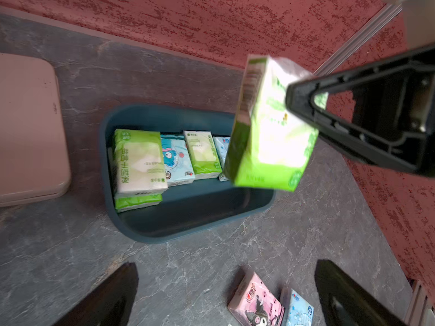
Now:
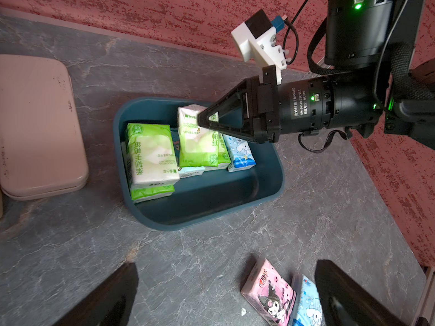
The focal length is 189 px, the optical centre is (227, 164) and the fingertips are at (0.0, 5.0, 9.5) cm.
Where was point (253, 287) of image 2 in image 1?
[240, 302]
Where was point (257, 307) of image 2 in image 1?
[244, 323]
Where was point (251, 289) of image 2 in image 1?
[238, 305]
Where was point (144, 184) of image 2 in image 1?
[129, 193]
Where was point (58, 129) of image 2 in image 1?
[40, 132]
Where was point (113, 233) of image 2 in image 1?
[94, 244]
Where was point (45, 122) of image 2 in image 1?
[26, 124]
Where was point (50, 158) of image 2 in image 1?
[28, 162]
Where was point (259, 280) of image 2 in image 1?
[247, 295]
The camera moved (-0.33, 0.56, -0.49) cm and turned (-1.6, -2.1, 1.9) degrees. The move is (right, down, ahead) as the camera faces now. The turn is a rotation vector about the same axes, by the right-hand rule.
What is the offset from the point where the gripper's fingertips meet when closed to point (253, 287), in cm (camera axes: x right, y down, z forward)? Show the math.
In image 1: (240, 302)
Lens distortion: small
Corrected for the turn = (240, 302) rotated by (1.6, 2.1, -1.9) degrees = (251, 294)
Disparity in y = 294 - 287 = 7 px, too small to triangulate
Depth ≈ 25.6 cm
Right of the camera ≈ 3.6 cm
Down from the camera ≈ 15.7 cm
Offset = (right, down, depth) - fingertips = (3.6, 15.7, 25.6) - (0.0, 5.0, 9.5) = (3.6, 10.7, 16.1) cm
Between the fingers? no
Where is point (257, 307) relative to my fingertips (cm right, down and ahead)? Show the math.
In image 1: (244, 323)
Lens distortion: small
Corrected for the turn = (244, 323) rotated by (1.6, 2.1, -1.9) degrees = (256, 314)
Disparity in y = 314 - 307 = 7 px, too small to triangulate
Depth ≈ 26.1 cm
Right of the camera ≈ 4.2 cm
Down from the camera ≈ 18.6 cm
Offset = (right, down, depth) - fingertips = (4.2, 18.6, 26.1) - (0.0, 5.0, 9.5) = (4.2, 13.6, 16.6) cm
Between the fingers? no
